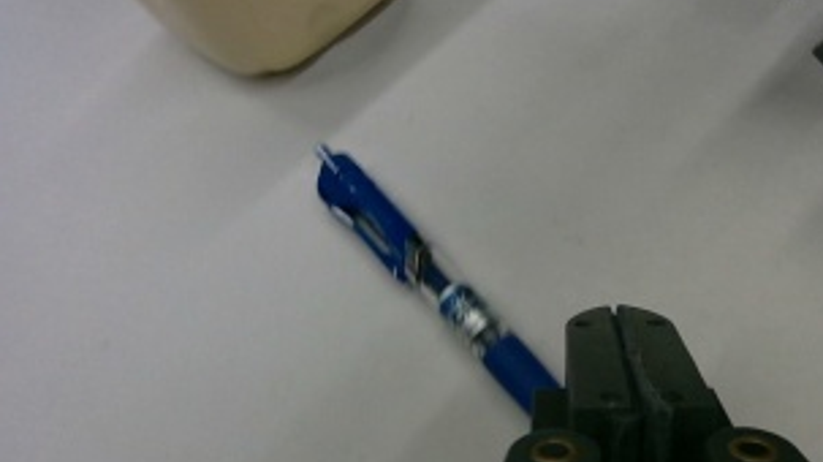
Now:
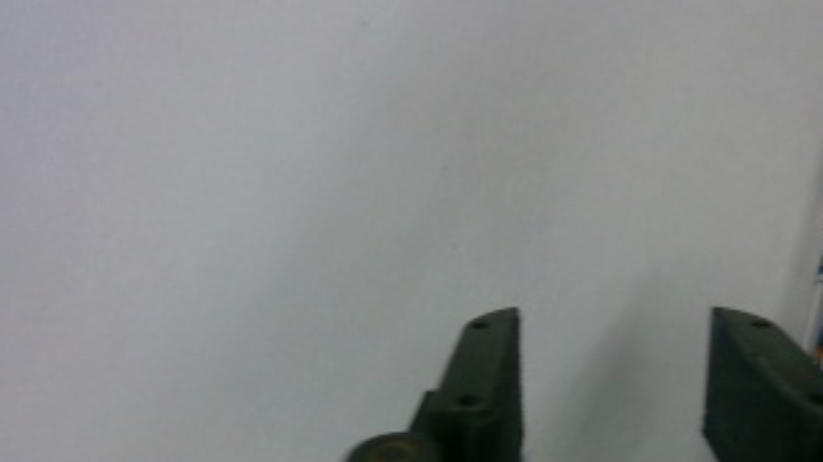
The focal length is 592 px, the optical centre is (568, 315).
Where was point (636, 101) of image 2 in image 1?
[310, 454]
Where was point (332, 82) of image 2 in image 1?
[50, 386]
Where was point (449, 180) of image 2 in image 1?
out of view
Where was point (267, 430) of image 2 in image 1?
out of view
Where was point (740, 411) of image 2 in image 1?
on the gripper
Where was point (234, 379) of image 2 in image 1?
out of view
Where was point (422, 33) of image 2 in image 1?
[149, 355]
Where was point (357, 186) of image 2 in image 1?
out of view
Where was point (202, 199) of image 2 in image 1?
out of view
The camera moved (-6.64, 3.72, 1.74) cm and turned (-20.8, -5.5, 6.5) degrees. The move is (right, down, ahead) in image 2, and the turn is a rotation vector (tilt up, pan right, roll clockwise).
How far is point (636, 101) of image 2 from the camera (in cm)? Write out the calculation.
Match in image 1: (310, 454)
Lens distortion: small
Corrected for the turn = (310, 454) rotated by (20.8, 5.5, -6.5) degrees = (385, 259)
Disparity in x = 385 − 636 = -251 px
Pixels from centre = 385 − 568 = -183 px
Depth = (focal length × move right − pixels from centre × move ahead) / disparity = (592 × (-6.64) − (-183) × 1.74) / (-251) = (-3930.88 − (-318.42)) / (-251) = -3612.46 / (-251) = 14.4 cm
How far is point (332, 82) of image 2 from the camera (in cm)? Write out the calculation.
Match in image 1: (50, 386)
Lens distortion: small
Corrected for the turn = (50, 386) rotated by (20.8, 5.5, -6.5) degrees = (139, 223)
Disparity in x = 139 − 332 = -193 px
Pixels from centre = 139 − 568 = -429 px
Depth = (focal length × move right − pixels from centre × move ahead) / disparity = (592 × (-6.64) − (-429) × 1.74) / (-193) = (-3930.88 − (-746.46)) / (-193) = -3184.42 / (-193) = 16.5 cm
